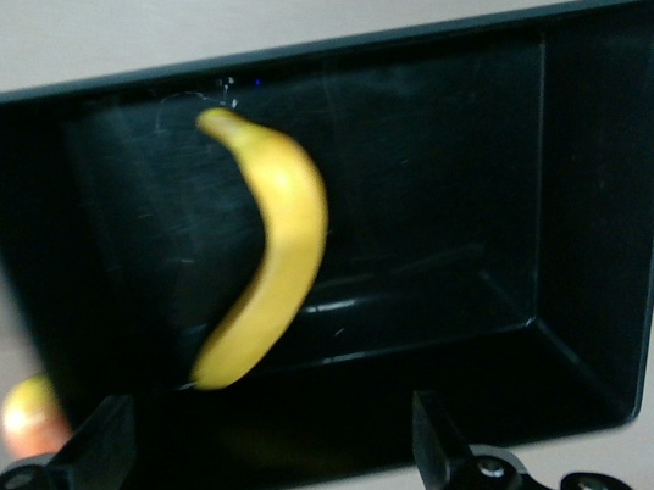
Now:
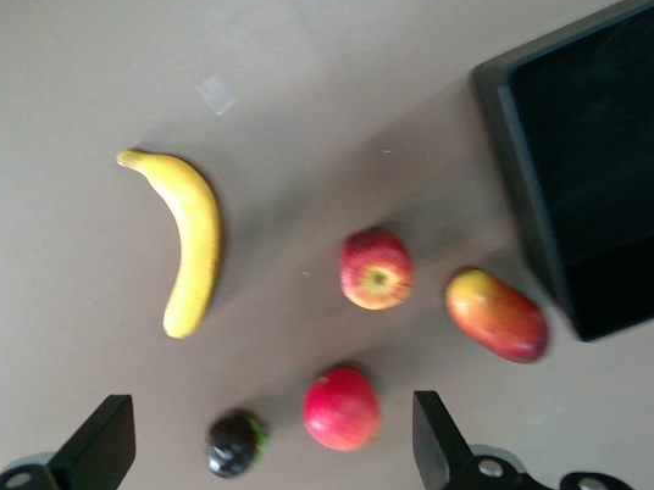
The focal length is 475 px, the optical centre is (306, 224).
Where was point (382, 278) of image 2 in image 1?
out of view
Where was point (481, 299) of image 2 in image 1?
[41, 417]
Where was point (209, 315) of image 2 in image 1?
out of view
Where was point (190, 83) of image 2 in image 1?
out of view
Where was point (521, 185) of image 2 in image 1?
[40, 290]
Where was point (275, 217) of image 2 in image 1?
out of view
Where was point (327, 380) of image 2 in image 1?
out of view
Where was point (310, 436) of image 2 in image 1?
out of view
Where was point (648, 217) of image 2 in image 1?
[304, 347]
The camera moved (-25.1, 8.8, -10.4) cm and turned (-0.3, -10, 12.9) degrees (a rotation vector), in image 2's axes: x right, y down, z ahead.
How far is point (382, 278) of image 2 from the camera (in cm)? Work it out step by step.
In image 1: out of view, so can't triangulate
Depth by eye ≈ 41.0 cm
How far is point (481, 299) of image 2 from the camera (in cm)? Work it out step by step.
In image 1: (41, 417)
Lens distortion: small
Without the rotation = (41, 417) rotated by (0.3, 10, -12.9) degrees = (185, 443)
Parallax in x = 185 - 481 = -296 px
Pixels from centre = 185 - 306 = -121 px
Depth = (focal length × move right - pixels from centre × move ahead) / parallax = (475 × (-25.1) - (-121) × (-10.4)) / (-296) = (-11922.5 - 1258.4) / (-296) = -13180.9 / (-296) = 44.5 cm
